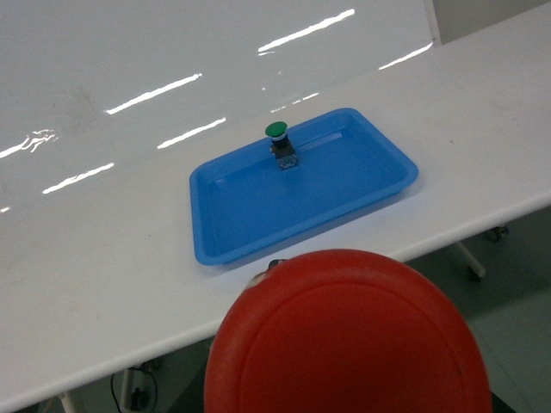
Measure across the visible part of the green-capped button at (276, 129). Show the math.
True span ≈ 3.5 cm
Edges: (267, 134), (286, 124)
Span in pixels = √((286 - 267)² + (134 - 124)²) = 21 px
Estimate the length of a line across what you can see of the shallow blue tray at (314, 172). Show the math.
True span ≈ 32.0 cm
Edges: (193, 223), (389, 141)
Span in pixels = √((389 - 193)² + (223 - 141)²) = 212 px
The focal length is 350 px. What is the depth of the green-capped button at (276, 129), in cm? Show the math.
Depth = focal length · true span / span in pixels = 350 · 3.5 / 21 = 58.3 cm
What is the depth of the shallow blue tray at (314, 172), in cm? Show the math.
Depth = focal length · true span / span in pixels = 350 · 32.0 / 212 = 52.8 cm
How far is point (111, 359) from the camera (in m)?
0.432
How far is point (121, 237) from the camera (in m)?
0.605
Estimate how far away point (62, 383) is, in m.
0.433
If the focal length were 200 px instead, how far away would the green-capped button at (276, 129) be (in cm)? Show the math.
Depth = focal length · true span / span in pixels = 200 · 3.5 / 21 = 33.3 cm
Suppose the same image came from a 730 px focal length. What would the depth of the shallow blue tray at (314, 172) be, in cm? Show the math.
Depth = focal length · true span / span in pixels = 730 · 32.0 / 212 = 110.2 cm
